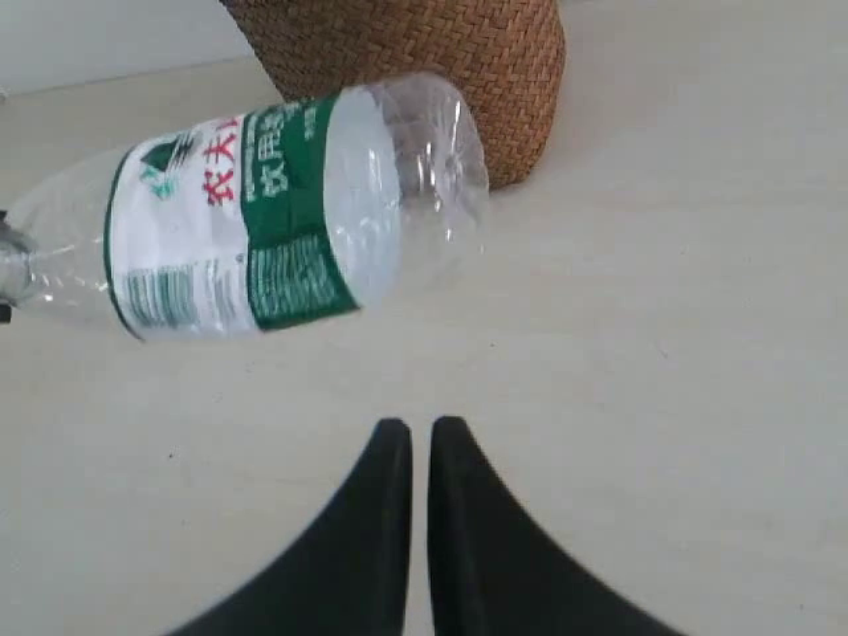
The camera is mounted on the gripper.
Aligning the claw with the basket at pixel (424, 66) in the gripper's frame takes 1cm to the right and 6cm up.
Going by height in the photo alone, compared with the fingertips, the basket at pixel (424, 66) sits higher.
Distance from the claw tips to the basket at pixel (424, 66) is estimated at 31cm.
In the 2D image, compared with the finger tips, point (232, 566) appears lower.
